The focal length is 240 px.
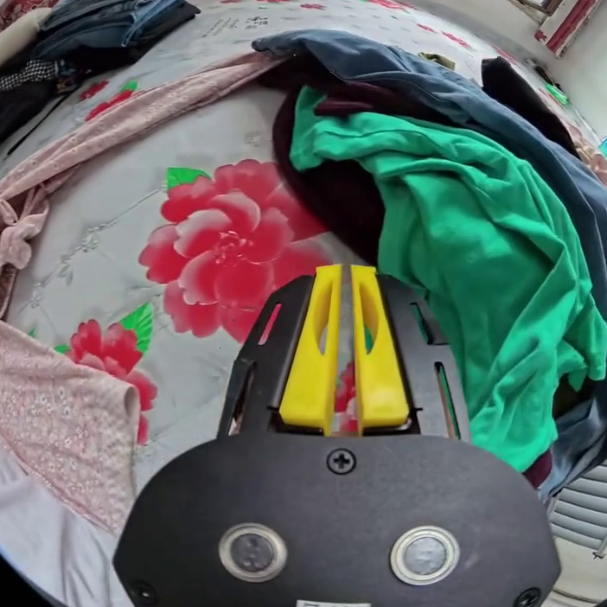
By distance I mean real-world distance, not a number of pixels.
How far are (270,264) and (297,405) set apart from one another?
0.625 feet

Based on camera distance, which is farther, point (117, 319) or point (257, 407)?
point (117, 319)

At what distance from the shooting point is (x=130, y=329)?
22.2 cm

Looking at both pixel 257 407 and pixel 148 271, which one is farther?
pixel 148 271

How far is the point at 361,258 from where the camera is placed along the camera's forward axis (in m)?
0.246

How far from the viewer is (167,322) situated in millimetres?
226

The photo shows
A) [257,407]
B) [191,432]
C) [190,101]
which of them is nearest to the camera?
[257,407]

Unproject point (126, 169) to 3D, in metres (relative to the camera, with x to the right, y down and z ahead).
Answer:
(-0.254, -0.174, 0.257)

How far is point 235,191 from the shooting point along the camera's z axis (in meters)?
0.256

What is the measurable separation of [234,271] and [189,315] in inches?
2.45

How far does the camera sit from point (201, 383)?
0.217 m

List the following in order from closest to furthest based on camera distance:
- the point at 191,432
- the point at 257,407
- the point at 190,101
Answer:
1. the point at 257,407
2. the point at 191,432
3. the point at 190,101

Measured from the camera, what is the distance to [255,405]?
0.067 m

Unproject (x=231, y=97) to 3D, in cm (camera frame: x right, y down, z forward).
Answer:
(-12.8, -32.1, 29.3)

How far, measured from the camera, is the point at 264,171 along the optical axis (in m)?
0.263

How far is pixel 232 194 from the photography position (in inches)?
10.04

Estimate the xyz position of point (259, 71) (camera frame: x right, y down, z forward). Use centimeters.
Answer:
(-8.8, -38.0, 28.7)

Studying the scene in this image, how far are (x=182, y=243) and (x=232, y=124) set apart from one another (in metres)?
0.192

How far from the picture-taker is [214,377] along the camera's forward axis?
0.219m

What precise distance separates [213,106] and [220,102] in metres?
0.015

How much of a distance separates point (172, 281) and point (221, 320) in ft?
0.224

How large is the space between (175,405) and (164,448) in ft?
0.160
